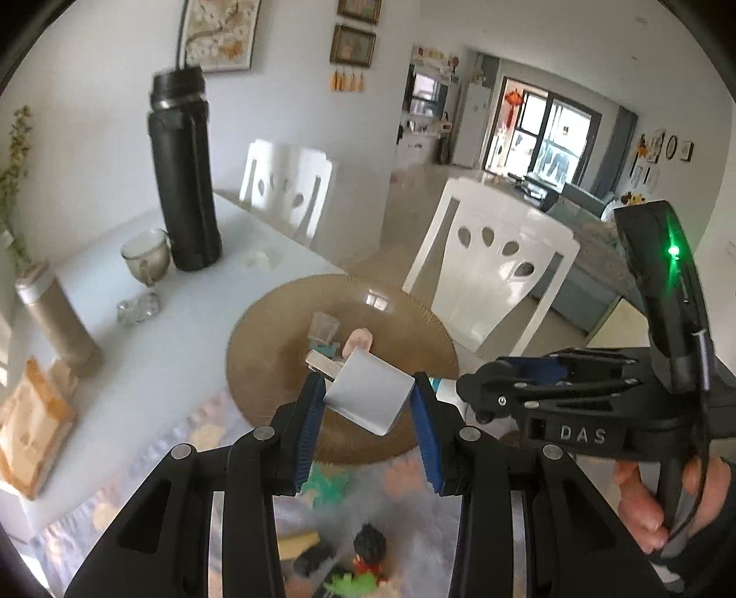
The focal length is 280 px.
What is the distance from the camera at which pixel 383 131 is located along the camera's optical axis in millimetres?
1365

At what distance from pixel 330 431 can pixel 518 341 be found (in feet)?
1.763

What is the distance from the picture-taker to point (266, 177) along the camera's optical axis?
0.742 metres

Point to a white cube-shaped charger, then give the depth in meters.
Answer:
(368, 395), 0.110 meters

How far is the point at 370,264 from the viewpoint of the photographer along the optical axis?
6.378ft

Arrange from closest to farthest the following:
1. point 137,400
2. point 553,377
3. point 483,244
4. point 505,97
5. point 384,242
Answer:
1. point 553,377
2. point 137,400
3. point 483,244
4. point 384,242
5. point 505,97

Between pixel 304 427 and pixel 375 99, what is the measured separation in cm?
155.2

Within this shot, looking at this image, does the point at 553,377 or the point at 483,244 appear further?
the point at 483,244

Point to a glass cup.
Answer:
[146,256]

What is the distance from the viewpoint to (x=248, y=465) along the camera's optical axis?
6.2 centimetres

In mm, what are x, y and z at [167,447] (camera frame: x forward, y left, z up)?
(244, 236, -165)

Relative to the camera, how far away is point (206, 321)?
1.313ft

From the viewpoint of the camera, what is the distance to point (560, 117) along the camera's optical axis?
3.352m

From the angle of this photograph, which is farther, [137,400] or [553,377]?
[137,400]

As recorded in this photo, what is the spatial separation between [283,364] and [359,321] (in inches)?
4.93

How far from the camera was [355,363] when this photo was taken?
0.117 meters

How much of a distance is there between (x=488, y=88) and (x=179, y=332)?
5723 mm

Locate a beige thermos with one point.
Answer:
(58,318)

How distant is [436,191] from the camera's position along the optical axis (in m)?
3.431

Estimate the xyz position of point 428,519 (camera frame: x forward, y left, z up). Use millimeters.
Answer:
(237, -67, -228)

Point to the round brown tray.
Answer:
(271, 350)

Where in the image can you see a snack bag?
[32,428]

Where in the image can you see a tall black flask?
[186,184]
